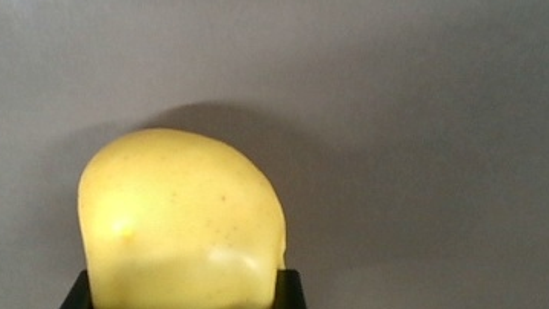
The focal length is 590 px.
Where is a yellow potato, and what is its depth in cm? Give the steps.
Pixel: (178, 251)
Edges: (90, 295), (274, 295)
Size in the image = 274 - 90 = 184 px
Actual size ≈ 4.6 cm
Distance from the camera = focal length * actual size / size in the image = 590 * 4.6 / 184 = 14.8 cm
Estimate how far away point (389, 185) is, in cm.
18.0
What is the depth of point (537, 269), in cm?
18.7
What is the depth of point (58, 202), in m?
0.186
